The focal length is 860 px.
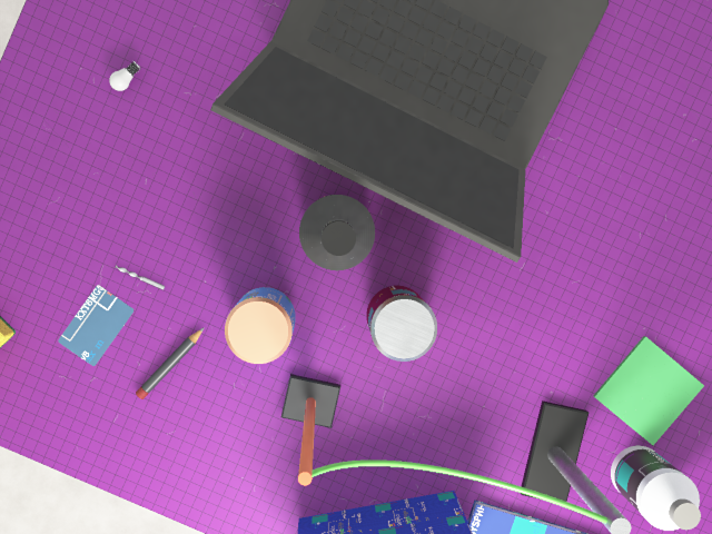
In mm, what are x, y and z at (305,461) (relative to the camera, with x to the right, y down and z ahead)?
(-47, 180, 793)

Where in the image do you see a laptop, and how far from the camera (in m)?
(419, 99), 1.020 m

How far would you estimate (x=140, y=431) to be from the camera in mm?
1054

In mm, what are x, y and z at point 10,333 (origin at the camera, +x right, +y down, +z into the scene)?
(-411, 79, 1021)

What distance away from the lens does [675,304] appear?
106.3 centimetres

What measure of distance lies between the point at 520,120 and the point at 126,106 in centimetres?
47.0

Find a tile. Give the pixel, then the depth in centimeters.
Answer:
(649, 391), 106.4 centimeters

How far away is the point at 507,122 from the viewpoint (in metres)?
1.024

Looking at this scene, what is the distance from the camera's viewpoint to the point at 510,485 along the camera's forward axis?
0.877 meters

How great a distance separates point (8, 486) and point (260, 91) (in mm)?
1217

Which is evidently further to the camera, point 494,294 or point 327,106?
point 494,294

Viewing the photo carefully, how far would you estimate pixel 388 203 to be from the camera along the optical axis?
1041mm

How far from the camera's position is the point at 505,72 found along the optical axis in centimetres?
102.0

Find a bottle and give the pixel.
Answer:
(656, 488)

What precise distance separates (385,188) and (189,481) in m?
0.467

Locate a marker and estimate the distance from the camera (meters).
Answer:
(168,365), 1.035 meters

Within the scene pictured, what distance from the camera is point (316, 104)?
3.046ft

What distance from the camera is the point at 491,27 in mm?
1015

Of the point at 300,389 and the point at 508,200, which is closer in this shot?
the point at 508,200

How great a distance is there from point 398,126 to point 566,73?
220 millimetres

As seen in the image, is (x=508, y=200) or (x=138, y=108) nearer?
(x=508, y=200)
